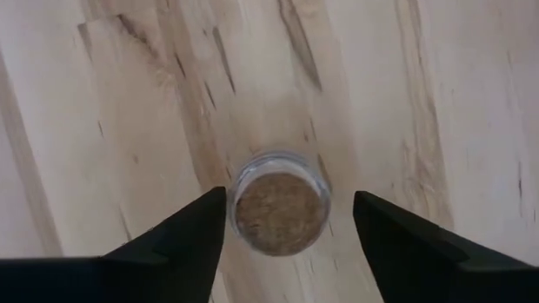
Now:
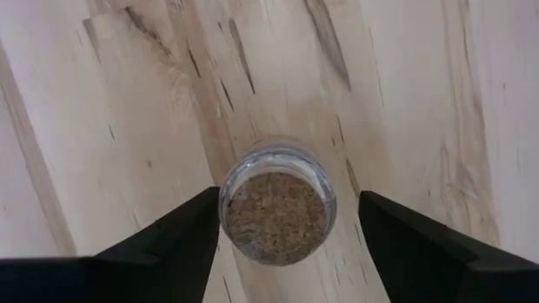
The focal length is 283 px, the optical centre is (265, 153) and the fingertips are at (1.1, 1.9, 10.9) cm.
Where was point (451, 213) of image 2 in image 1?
[413, 204]
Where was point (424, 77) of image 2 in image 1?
[385, 81]
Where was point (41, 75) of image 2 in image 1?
[34, 73]
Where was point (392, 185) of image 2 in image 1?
[361, 179]
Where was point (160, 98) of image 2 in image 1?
[148, 97]
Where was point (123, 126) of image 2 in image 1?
[111, 122]
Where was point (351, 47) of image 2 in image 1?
[322, 54]
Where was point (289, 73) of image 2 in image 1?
[267, 76]
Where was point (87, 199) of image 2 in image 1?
[72, 189]
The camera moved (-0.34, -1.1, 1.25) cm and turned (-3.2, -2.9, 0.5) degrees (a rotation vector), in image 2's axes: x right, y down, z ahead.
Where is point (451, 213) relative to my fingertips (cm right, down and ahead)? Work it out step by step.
In image 1: (413, 204)
Lens distortion: small
Corrected for the turn = (413, 204) rotated by (3.2, 2.9, -0.5) degrees = (431, 188)
Shift in y = 188 - 213 = -25 px
Pixels from centre = 188 - 153 = 35 px
Depth = (focal length * move down - pixels from centre * move ahead) / shift = (283 * (-1.1) - 35 * 1.25) / (-25) = (-311.3 - 43.75) / (-25) = -355.05 / (-25) = 14.2 cm
Right of the camera ≈ 9.5 cm
Down from the camera ≈ 3.0 cm
From the fingertips = (right, down, depth) - fingertips = (9.5, 3.0, 14.2) - (1.1, 1.9, 10.9) = (8.4, 1.1, 3.3) cm
Would the fingertips close on that exact spot? no
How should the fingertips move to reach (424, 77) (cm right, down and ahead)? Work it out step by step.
In image 1: (385, 81)
Lens distortion: small
Corrected for the turn = (385, 81) rotated by (3.2, 2.9, -0.5) degrees = (404, 61)
Shift in x = 404 - 424 = -20 px
Pixels from centre = 404 - 265 = 139 px
Depth = (focal length * move right - pixels from centre * move ahead) / shift = (283 * (-0.34) - 139 * 1.25) / (-20) = (-96.22 - 173.75) / (-20) = -269.97 / (-20) = 13.5 cm
Right of the camera = (x - centre x) * depth / focal length = (424 - 265) * 13.5 / 283 = 7.6 cm
Down from the camera = (y - centre y) * depth / focal length = (77 - 153) * 13.5 / 283 = -3.6 cm
From the fingertips = (right, down, depth) - fingertips = (7.6, -3.6, 13.5) - (1.1, 1.9, 10.9) = (6.5, -5.5, 2.6) cm
Would the fingertips close on that exact spot? no
